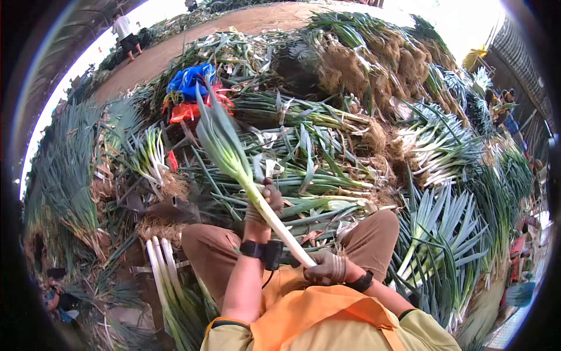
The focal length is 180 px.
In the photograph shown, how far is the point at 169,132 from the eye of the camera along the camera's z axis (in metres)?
1.03

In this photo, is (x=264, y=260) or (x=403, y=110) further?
(x=403, y=110)

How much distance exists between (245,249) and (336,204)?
52.3 centimetres

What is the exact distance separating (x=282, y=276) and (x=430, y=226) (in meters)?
0.71

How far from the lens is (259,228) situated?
1.313 feet

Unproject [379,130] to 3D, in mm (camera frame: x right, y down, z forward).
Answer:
(570, -310, 972)

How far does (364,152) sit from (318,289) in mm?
972

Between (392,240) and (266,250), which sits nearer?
(266,250)

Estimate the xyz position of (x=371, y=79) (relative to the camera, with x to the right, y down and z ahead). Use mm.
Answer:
(684, -819, 1171)

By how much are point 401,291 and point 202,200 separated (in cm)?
107.1

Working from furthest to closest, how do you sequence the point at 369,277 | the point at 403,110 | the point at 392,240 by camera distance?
the point at 403,110 → the point at 392,240 → the point at 369,277

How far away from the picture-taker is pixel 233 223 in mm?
774

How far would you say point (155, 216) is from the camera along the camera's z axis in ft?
2.25

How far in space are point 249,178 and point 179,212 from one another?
1.941ft

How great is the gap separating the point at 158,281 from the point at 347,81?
1.68m

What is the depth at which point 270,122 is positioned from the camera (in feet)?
3.56

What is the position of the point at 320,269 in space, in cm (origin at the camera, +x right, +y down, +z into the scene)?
(7.3, 19.1, 35.2)

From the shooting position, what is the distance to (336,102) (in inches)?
48.23

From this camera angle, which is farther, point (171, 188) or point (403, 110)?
point (403, 110)

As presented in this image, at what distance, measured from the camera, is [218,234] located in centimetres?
53.7

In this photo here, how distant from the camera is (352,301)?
19.0cm

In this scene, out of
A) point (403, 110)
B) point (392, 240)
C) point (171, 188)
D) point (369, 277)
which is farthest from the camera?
point (403, 110)

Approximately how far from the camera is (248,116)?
1135mm
